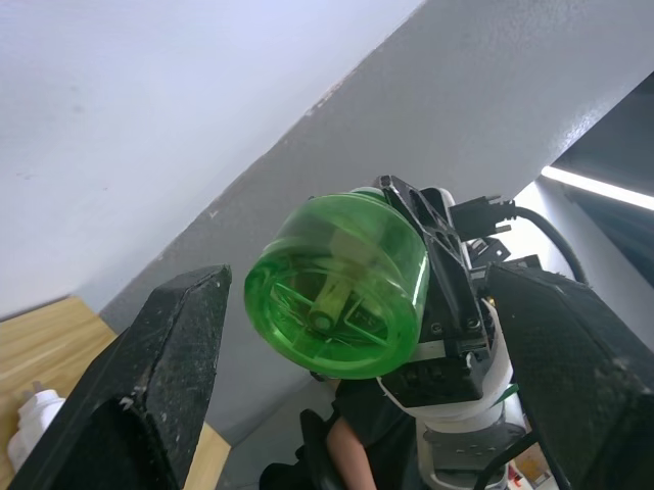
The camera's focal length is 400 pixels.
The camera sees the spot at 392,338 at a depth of 9.4 centimetres.
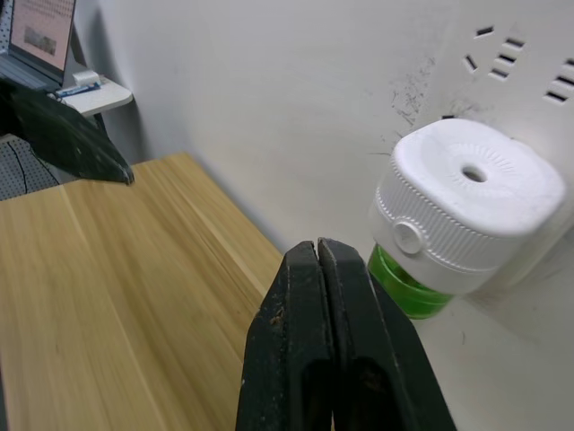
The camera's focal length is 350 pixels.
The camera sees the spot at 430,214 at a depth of 12.1 centimetres.
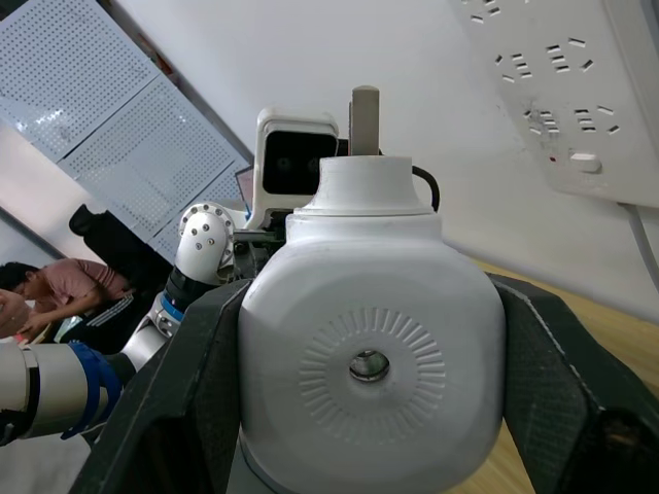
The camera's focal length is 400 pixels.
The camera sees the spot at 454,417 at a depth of 8.3 centimetres.
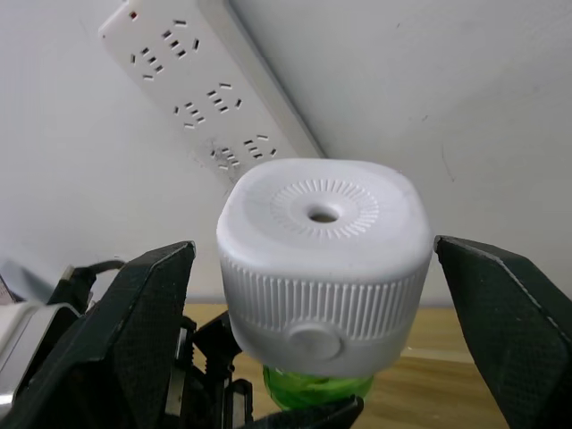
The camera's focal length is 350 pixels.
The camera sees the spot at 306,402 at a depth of 11.8 centimetres.
